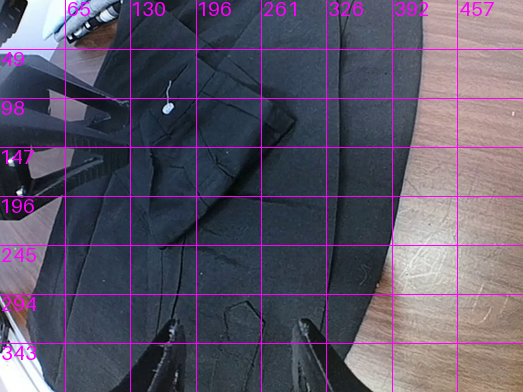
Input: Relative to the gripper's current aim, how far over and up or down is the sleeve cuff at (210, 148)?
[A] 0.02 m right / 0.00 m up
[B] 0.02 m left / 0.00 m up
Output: B
